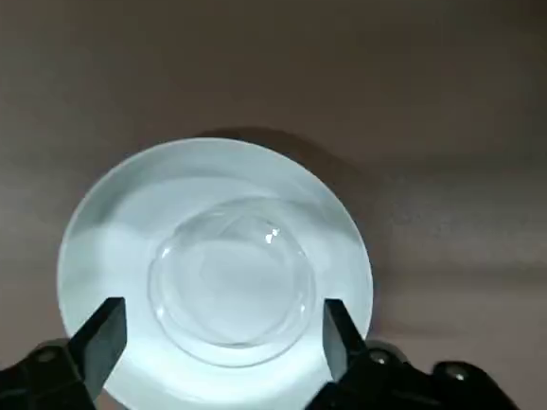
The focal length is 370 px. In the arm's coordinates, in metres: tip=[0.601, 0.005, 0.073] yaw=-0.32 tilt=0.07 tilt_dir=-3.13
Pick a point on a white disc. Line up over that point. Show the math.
White disc: at (216, 273)
Going straight down, the gripper lands at: (242, 252)
Error right in the image ~ -0.016 m
Error up in the image ~ -0.014 m
Image right, in the arm's axes = (cos(yaw), sin(yaw)) = (cos(-0.32), sin(-0.32)) = (0.949, -0.315)
Image up, in the arm's axes = (-sin(yaw), cos(yaw)) = (0.315, 0.949)
Move = error right * image right + error up * image up = -0.016 * (0.949, -0.315) + (-0.014) * (0.315, 0.949) = (-0.020, -0.008) m
Target = tip + move = (0.601, 0.005) + (-0.020, -0.008) = (0.581, -0.003) m
Length of the move = sqrt((-0.020)**2 + (-0.008)**2) = 0.022 m
Lined up already (within 0.02 m)? 0.022 >= 0.02, so no
